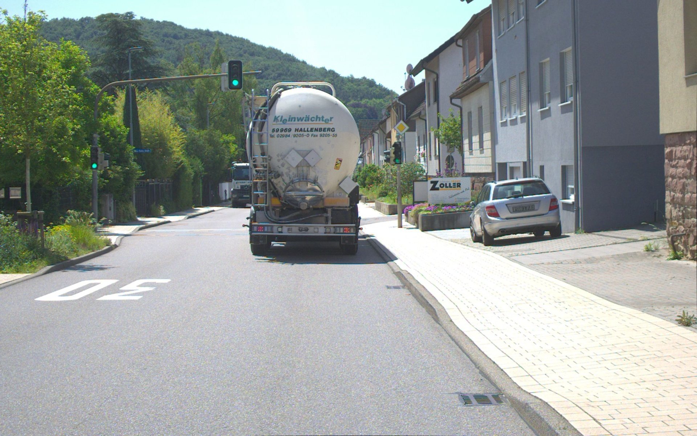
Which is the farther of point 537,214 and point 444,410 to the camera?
point 537,214

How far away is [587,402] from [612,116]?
20.2m

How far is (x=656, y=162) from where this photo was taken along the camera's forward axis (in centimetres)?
2797

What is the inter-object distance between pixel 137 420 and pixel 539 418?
2.73m

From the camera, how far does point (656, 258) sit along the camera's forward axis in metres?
20.8

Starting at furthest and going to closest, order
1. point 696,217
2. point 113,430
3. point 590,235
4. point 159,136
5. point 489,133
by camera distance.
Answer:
point 159,136 > point 489,133 > point 590,235 > point 696,217 > point 113,430

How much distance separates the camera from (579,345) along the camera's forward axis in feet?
37.8

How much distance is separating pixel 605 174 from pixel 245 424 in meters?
20.9

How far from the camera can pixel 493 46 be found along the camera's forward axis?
44.0 m

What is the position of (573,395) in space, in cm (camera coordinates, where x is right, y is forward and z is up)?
(163, 894, -130)

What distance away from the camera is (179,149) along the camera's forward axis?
7150 cm

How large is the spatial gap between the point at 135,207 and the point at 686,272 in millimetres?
41105

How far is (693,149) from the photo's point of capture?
2004 cm

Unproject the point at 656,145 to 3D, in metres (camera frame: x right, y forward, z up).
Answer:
(6.97, 27.91, 1.52)

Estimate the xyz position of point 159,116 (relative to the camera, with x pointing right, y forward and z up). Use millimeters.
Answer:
(-10406, 69257, 5381)

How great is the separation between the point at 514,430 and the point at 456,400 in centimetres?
116

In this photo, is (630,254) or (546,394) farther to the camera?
(630,254)

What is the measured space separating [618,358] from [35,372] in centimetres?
501

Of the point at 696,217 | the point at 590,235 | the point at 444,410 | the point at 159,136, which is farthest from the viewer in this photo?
the point at 159,136

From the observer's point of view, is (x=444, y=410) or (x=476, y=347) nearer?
(x=444, y=410)

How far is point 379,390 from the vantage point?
9.73m

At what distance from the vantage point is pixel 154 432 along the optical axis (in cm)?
803

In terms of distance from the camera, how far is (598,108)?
27.9 meters
